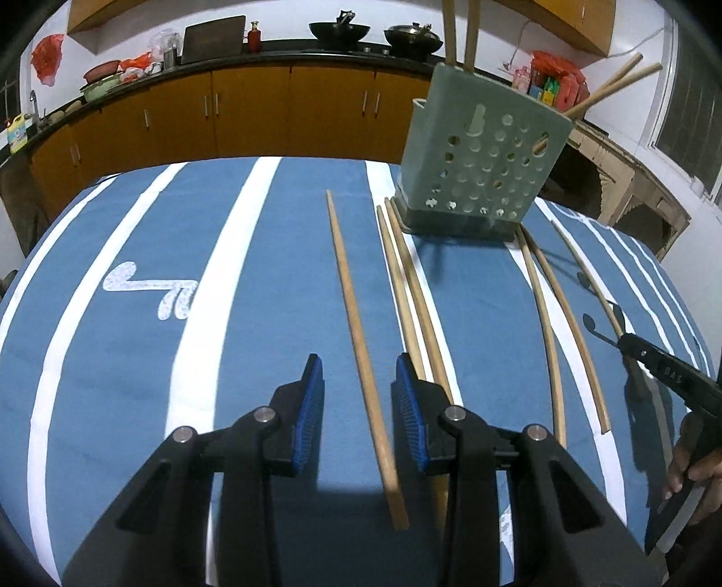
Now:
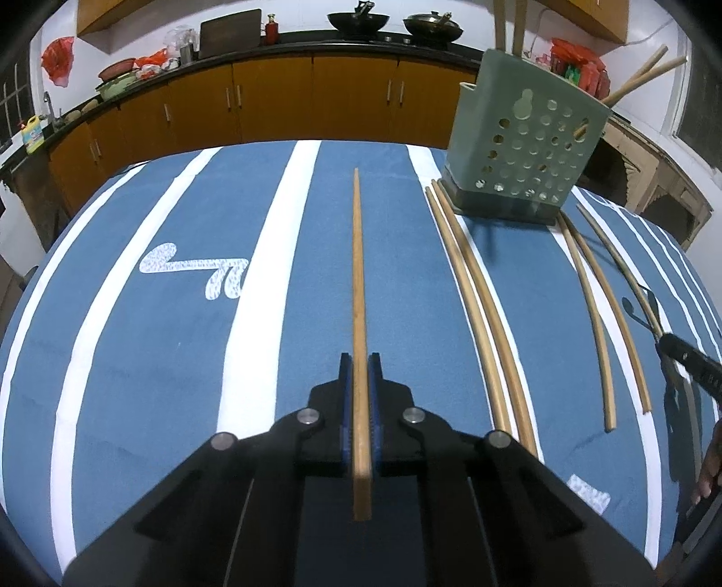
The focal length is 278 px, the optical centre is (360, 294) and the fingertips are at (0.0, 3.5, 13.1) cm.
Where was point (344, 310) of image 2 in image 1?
[284, 329]
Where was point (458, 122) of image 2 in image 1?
[410, 139]
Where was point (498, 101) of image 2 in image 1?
[448, 118]
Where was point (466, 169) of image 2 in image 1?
[415, 188]
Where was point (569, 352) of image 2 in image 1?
[514, 371]
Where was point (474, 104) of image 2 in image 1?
[423, 122]
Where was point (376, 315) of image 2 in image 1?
[313, 335]
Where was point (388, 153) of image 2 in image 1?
[346, 170]
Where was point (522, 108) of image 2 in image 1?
[474, 124]
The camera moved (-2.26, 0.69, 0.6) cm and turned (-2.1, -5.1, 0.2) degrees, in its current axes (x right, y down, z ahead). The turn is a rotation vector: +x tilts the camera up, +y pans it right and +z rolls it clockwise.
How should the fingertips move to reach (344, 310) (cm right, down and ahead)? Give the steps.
Match in image 1: (284, 329)
Lens distortion: too large to triangulate
Depth ≈ 15.3 cm
Right of the camera = (x - centre x) * depth / focal length = (344 - 360) * 15.3 / 278 = -0.9 cm
Down from the camera = (y - centre y) * depth / focal length = (310 - 294) * 15.3 / 278 = 0.9 cm
From the fingertips = (right, down, depth) - fingertips = (-0.9, 0.9, 15.3) - (0.0, 3.5, 13.1) = (-0.9, -2.6, 2.2) cm
Would closing now pinch that exact spot? no
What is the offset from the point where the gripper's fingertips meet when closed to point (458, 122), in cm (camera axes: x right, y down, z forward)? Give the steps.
Match in image 1: (410, 139)
Lens distortion: too large to triangulate
Depth ≈ 18.8 cm
Right of the camera ≈ 8.2 cm
Down from the camera ≈ -14.3 cm
From the fingertips = (right, down, depth) - fingertips = (8.2, -14.3, 18.8) - (0.0, 3.5, 13.1) = (8.2, -17.8, 5.7) cm
Would closing now pinch that exact spot? no
